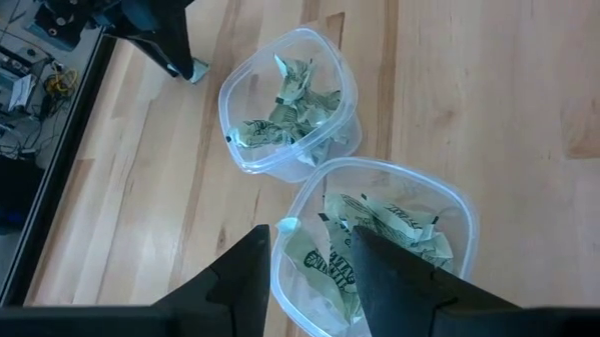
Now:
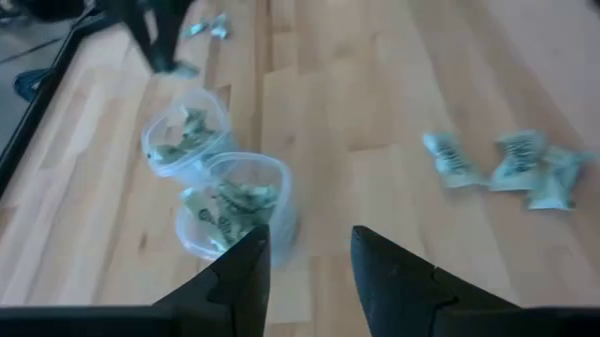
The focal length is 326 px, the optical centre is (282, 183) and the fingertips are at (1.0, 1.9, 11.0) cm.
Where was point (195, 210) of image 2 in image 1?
[300, 257]
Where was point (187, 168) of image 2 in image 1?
[285, 162]
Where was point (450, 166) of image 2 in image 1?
out of view
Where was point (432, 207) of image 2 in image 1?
out of view
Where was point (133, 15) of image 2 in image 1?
out of view
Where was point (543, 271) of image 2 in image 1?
out of view
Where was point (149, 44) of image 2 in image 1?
out of view
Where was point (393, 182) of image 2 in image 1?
out of view
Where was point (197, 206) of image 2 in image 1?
[303, 249]
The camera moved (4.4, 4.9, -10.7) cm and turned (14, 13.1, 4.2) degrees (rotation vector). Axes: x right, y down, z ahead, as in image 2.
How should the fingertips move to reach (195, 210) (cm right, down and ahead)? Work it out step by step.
Same point in image 1: (300, 257)
Lens distortion: small
Corrected for the turn = (300, 257) rotated by (-14, -13.1, -4.2) degrees = (232, 351)
Shift in y = 351 − 210 = 141 px
Pixels from centre = 351 − 183 = 168 px
Depth = (focal length × move down − pixels from centre × move ahead) / shift = (326 × 4.9 − 168 × (-10.7)) / 141 = (1597.4 − (-1797.6)) / 141 = 3395 / 141 = 24.1 cm
Right of the camera = (x − centre x) × depth / focal length = (195 − 282) × 24.1 / 326 = -6.4 cm
Down from the camera = (y − centre y) × depth / focal length = (210 − 183) × 24.1 / 326 = 2.0 cm
From the fingertips = (right, down, depth) − fingertips = (-6.4, 2.0, 24.1) − (1.0, 1.9, 11.0) = (-7.4, 0.1, 13.1) cm
Between the fingers? no
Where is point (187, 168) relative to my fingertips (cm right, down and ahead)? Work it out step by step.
Same point in image 1: (285, 162)
Lens distortion: small
Corrected for the turn = (285, 162) rotated by (-14, -13.1, -4.2) degrees = (210, 246)
Shift in y = 246 − 168 = 78 px
Pixels from centre = 246 − 183 = 63 px
Depth = (focal length × move down − pixels from centre × move ahead) / shift = (326 × 4.9 − 63 × (-10.7)) / 78 = (1597.4 − (-674.1)) / 78 = 2271.5 / 78 = 29.1 cm
Right of the camera = (x − centre x) × depth / focal length = (187 − 282) × 29.1 / 326 = -8.5 cm
Down from the camera = (y − centre y) × depth / focal length = (168 − 183) × 29.1 / 326 = -1.3 cm
From the fingertips = (right, down, depth) − fingertips = (-8.5, -1.3, 29.1) − (1.0, 1.9, 11.0) = (-9.5, -3.2, 18.1) cm
Between the fingers? no
